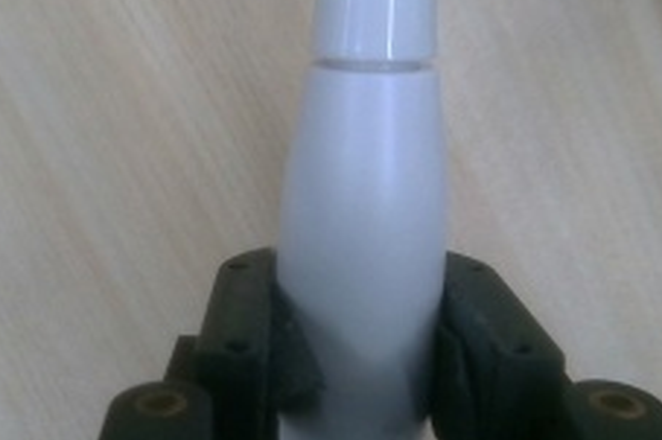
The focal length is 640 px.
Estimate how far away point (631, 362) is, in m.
0.146
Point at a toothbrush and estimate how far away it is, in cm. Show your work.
Position in the image: (363, 228)
Opposite edges: (278, 255), (444, 257)
Apparent size = sqrt((444 - 278)^2 + (257 - 255)^2) = 166 px
True size: about 2.2 cm
Depth = focal length * true size / apparent size = 640 * 2.2 / 166 = 8.5 cm
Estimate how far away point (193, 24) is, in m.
0.136
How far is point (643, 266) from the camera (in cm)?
14.3
